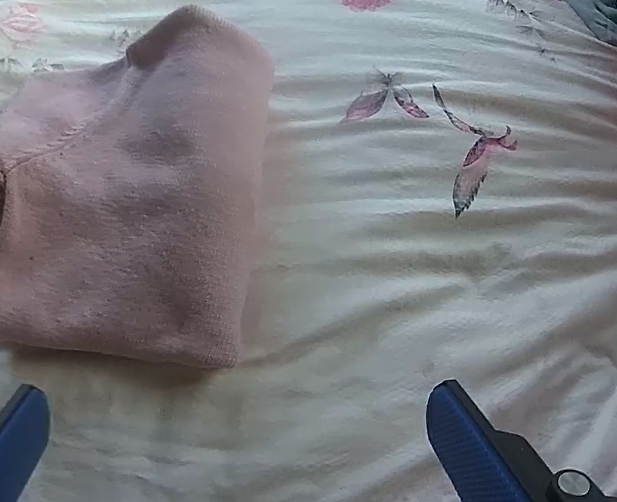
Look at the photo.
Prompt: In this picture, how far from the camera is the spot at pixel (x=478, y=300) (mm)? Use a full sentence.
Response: The range from the camera to the spot at pixel (x=478, y=300) is 393 mm.

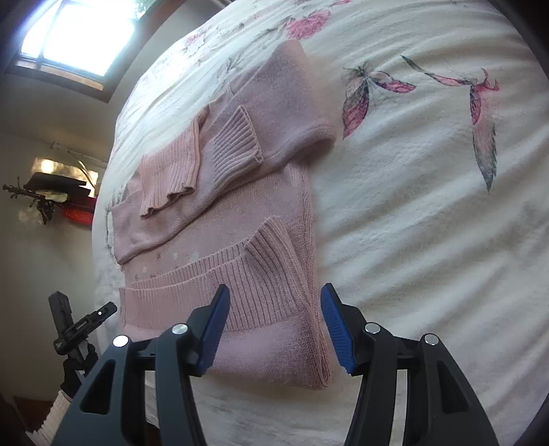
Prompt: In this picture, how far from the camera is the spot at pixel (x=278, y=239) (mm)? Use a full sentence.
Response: The range from the camera to the spot at pixel (x=278, y=239) is 179 mm.

